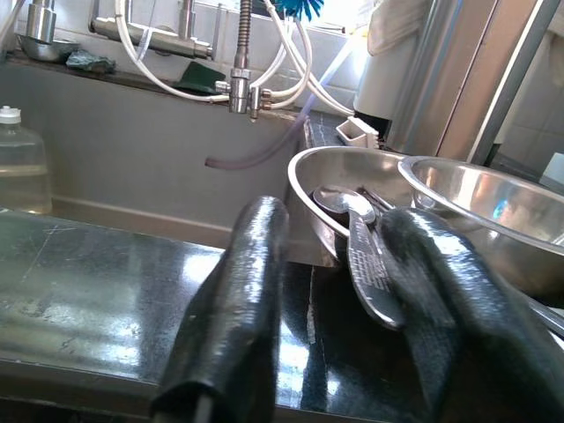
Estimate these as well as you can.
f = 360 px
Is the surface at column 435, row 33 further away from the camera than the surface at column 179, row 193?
no
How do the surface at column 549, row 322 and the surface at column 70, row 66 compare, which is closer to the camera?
the surface at column 549, row 322
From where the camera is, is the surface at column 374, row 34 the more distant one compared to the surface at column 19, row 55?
no
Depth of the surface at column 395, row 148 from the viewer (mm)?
The surface at column 395, row 148 sits about 390 mm away.
